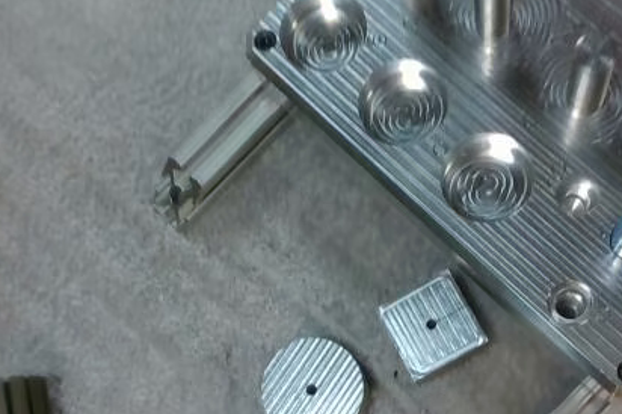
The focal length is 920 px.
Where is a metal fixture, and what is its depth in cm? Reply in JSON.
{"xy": [434, 330], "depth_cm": 42.6}
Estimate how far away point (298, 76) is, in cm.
42.5
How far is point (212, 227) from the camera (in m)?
0.480
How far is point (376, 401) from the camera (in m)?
0.453
